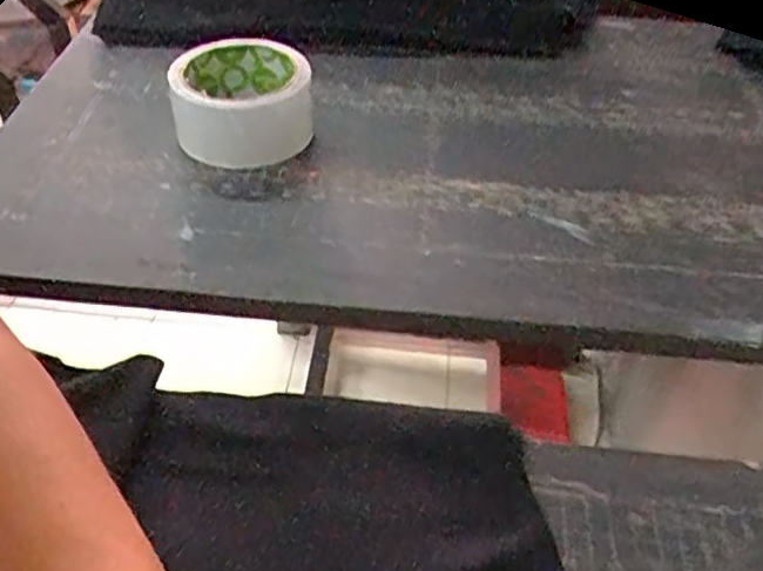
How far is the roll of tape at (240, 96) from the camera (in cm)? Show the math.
Edge pixels: (169, 101), (312, 101)
Actual span ≈ 10.1 cm
Span in the image = 312 - 169 = 143 px
Focal length ≈ 750 px
Distance from the camera = focal length × actual span / span in the image = 750 × 10.1 / 143 = 53.0 cm
